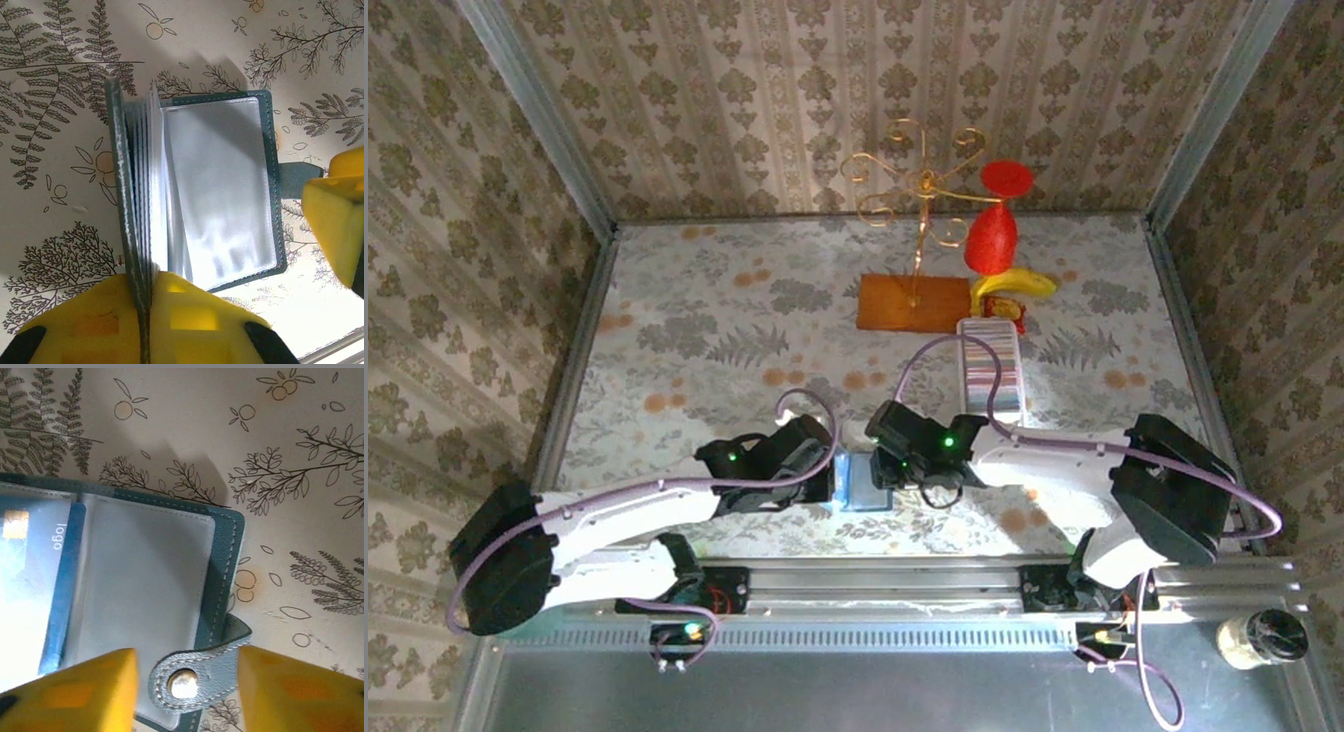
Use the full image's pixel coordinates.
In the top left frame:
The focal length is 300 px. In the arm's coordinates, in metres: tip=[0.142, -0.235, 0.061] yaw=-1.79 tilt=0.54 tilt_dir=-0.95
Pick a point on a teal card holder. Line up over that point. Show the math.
Teal card holder: at (227, 189)
Going straight down, the gripper lands at: (105, 250)
Error right in the picture ≈ 0.065 m
Error up in the picture ≈ 0.027 m
Picture right, in the arm's axes = (cos(yaw), sin(yaw)) = (cos(-1.79), sin(-1.79)) = (-0.217, -0.976)
Picture up, in the arm's axes = (-sin(yaw), cos(yaw)) = (0.976, -0.217)
Move = error right · picture right + error up · picture up = 0.065 · (-0.217, -0.976) + 0.027 · (0.976, -0.217) = (0.012, -0.069) m
Target = tip + move = (0.142, -0.235) + (0.012, -0.069) = (0.154, -0.304) m
Distance to move = √(0.012² + (-0.069)²) = 0.070 m
Already lined up (within 0.02 m)? 0.070 ≥ 0.02, so no
